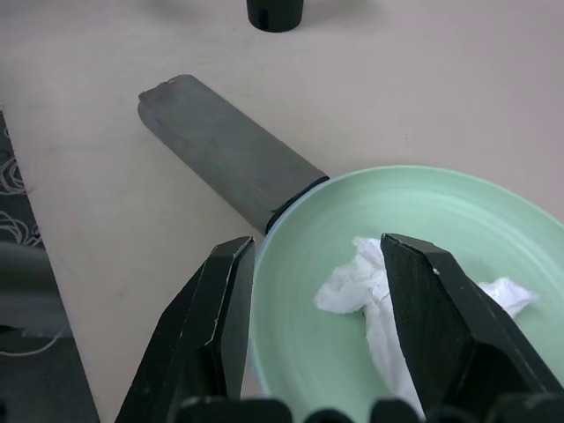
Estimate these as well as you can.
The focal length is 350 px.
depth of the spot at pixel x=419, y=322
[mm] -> 73
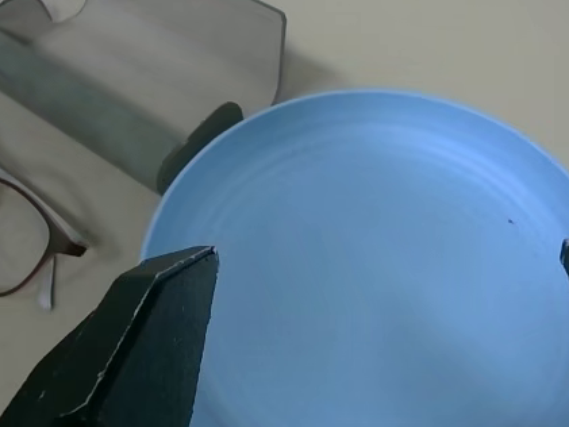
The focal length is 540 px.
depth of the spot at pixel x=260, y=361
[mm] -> 117
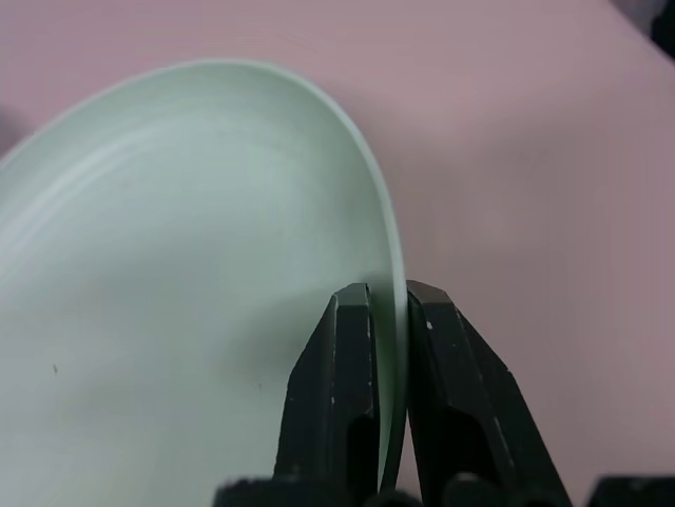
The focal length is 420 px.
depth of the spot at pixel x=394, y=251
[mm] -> 90
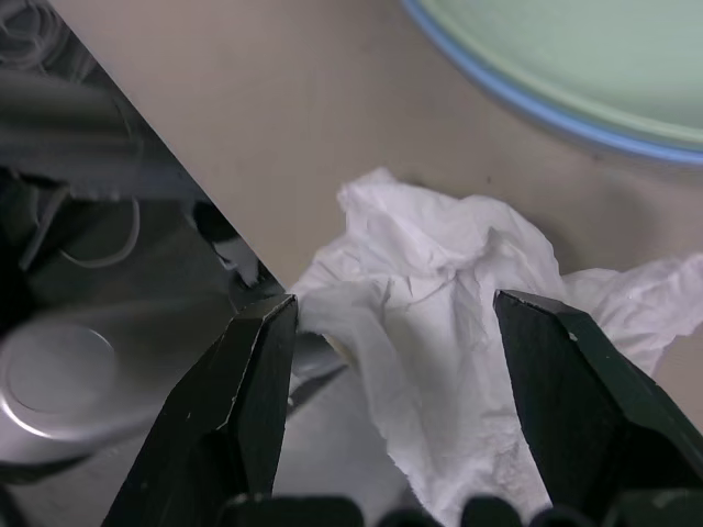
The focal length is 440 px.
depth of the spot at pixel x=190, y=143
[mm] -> 139
